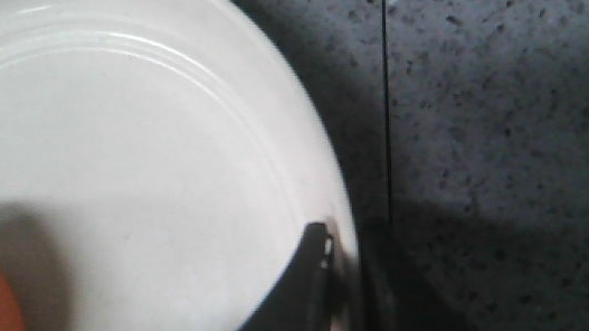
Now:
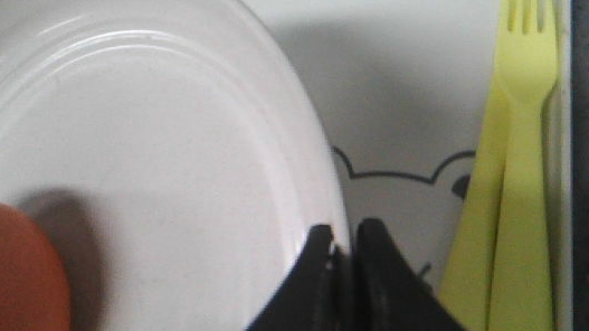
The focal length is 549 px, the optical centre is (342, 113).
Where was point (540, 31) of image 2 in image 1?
out of view
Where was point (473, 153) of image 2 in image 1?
out of view
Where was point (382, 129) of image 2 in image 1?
out of view
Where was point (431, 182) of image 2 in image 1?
out of view
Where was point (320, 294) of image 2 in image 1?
on the gripper
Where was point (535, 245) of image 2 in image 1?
out of view
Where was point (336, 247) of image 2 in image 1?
on the gripper
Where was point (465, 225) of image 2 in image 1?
out of view
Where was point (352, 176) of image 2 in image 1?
out of view
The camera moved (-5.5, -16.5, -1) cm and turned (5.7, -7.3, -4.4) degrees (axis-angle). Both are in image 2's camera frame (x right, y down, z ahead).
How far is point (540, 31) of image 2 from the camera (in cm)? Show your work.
Same point in image 1: out of view, so can't triangulate
Depth ≈ 23.3 cm
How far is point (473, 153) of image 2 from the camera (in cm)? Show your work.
Same point in image 1: out of view, so can't triangulate
Depth ≈ 22.9 cm
